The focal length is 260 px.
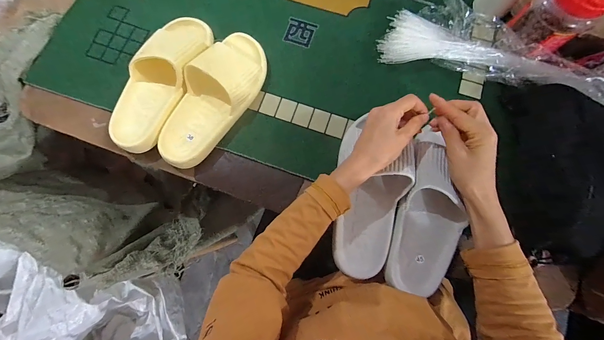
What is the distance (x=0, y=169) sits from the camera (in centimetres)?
54.9

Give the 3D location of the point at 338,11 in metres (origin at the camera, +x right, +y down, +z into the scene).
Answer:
(0.071, -0.305, 0.504)

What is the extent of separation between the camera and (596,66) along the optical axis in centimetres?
43.3

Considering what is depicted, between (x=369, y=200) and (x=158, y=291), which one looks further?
(x=158, y=291)

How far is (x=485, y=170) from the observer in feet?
1.06

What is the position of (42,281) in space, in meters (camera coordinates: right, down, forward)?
(-0.440, 0.189, 0.442)

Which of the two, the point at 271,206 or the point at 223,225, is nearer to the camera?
the point at 271,206

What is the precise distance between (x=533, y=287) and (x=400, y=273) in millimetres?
152

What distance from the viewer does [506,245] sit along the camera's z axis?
321 mm

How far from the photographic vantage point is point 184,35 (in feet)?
1.49

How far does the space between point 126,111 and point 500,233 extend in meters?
0.57

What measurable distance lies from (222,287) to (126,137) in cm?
28.8

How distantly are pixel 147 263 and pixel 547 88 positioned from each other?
73.4 cm

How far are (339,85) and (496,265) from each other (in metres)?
0.37

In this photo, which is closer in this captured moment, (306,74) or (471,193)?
(471,193)

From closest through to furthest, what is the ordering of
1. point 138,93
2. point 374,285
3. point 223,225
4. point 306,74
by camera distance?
1. point 374,285
2. point 138,93
3. point 306,74
4. point 223,225

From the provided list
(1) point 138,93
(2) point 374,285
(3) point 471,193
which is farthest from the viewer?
(1) point 138,93

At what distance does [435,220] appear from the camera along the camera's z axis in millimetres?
399

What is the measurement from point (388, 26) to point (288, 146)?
291 millimetres

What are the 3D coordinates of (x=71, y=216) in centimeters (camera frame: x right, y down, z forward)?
(-43.9, 8.9, 49.7)

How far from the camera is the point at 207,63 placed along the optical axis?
413mm

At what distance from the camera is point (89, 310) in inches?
17.77

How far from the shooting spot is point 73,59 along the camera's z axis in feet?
1.55
